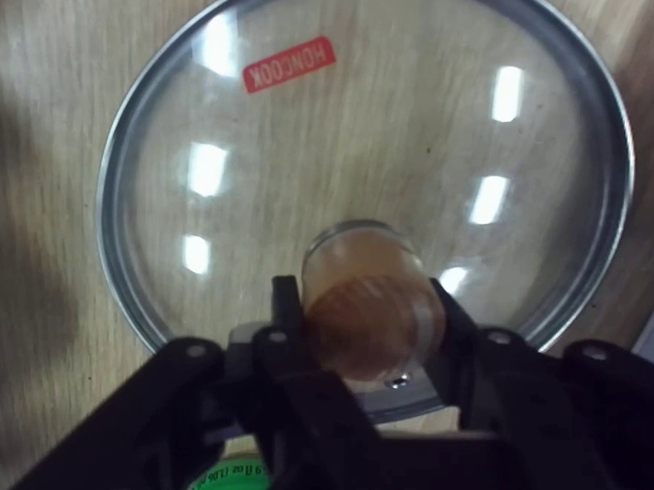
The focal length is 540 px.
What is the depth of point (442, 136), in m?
0.176
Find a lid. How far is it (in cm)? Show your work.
Pixel: (401, 102)
Edge pixels: (103, 164), (631, 161)
Span in pixels = √((631 - 103)² + (164 - 161)²) = 528 px
True span ≈ 17.2 cm
Depth = focal length × true span / span in pixels = 540 × 17.2 / 528 = 17.6 cm
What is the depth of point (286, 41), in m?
0.166
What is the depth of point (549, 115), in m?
0.169
